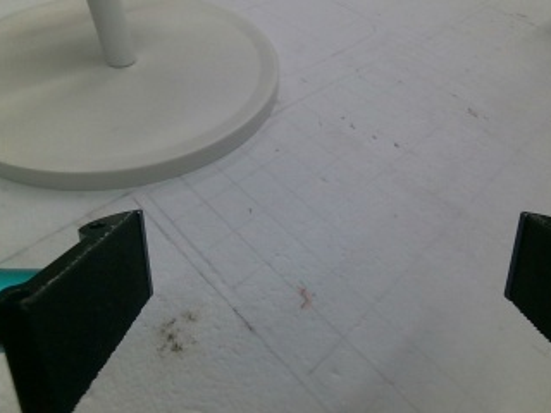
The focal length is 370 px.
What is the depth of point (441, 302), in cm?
16.7
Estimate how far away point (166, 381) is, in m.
0.136
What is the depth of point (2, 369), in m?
0.124
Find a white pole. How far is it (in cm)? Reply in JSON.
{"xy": [112, 31], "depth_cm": 22.4}
